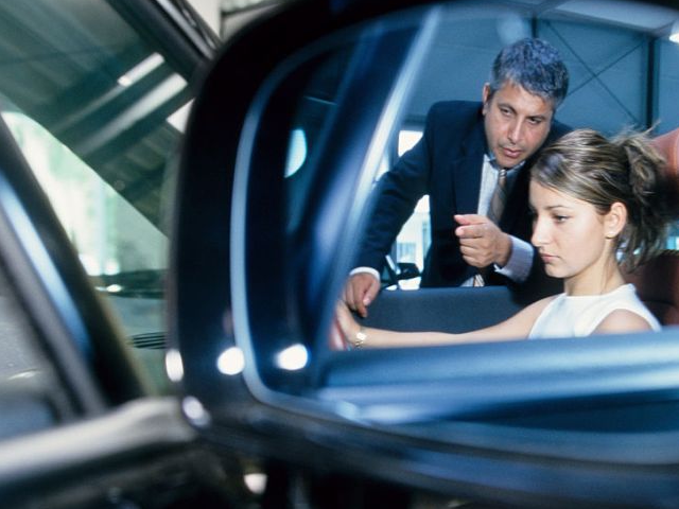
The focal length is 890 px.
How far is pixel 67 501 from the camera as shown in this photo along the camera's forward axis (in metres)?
0.60

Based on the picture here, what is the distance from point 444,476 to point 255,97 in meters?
0.38

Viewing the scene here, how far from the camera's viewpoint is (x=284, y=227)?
85 cm

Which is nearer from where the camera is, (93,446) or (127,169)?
(93,446)

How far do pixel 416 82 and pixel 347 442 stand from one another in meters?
0.49

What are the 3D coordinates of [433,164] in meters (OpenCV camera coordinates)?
(0.24, -0.23, 2.24)

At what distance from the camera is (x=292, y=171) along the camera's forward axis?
0.87 metres

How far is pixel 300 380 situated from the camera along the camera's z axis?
802 millimetres

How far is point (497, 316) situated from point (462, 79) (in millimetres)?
10694

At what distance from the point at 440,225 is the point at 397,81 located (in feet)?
4.34

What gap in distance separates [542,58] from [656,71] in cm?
1254

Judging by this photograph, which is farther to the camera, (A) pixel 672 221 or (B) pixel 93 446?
(A) pixel 672 221

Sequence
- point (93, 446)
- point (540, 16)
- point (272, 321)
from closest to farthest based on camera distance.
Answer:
point (93, 446)
point (272, 321)
point (540, 16)

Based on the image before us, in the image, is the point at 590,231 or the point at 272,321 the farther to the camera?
the point at 590,231

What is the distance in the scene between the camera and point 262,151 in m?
0.83

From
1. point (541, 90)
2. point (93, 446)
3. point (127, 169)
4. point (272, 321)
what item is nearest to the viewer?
point (93, 446)

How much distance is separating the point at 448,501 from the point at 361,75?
51cm

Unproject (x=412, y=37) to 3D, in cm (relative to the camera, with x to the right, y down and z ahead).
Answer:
(8, -24, 99)

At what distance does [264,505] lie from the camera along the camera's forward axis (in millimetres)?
672

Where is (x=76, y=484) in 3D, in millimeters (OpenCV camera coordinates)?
(-175, 153, 605)

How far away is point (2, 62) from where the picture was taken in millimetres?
1151

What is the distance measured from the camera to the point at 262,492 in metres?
0.67

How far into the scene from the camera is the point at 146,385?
727 millimetres
